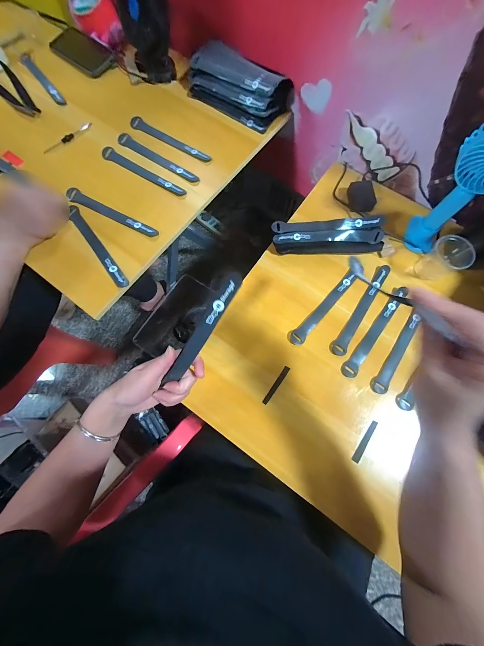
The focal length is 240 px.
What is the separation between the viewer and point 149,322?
2.766 ft

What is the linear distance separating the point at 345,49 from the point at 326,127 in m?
0.12

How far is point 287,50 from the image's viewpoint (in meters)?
0.51

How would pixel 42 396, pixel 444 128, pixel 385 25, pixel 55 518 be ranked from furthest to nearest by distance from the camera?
1. pixel 42 396
2. pixel 444 128
3. pixel 385 25
4. pixel 55 518

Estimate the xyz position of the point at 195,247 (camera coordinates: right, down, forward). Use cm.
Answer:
(-21.3, -34.6, 109.6)

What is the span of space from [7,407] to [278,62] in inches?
43.15

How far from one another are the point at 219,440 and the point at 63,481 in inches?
8.55

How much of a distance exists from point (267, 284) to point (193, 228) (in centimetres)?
76.7

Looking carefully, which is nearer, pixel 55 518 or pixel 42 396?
pixel 55 518

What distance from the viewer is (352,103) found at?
19.55 inches

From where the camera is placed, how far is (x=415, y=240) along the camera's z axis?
0.48m

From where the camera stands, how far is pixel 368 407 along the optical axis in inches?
15.78

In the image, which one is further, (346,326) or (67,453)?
(346,326)

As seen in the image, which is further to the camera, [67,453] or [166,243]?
[166,243]

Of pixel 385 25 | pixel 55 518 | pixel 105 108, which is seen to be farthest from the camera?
pixel 105 108

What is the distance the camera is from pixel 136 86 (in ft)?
1.96

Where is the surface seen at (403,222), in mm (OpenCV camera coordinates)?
(347, -216, 517)

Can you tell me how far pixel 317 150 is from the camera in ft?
2.00

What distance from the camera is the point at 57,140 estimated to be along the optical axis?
0.53 m

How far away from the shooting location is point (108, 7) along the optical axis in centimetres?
61.9

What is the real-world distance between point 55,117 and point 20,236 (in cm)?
36.5

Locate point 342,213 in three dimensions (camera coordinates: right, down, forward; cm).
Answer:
(21.1, -22.8, 50.1)

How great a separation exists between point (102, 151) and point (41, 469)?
1.943ft
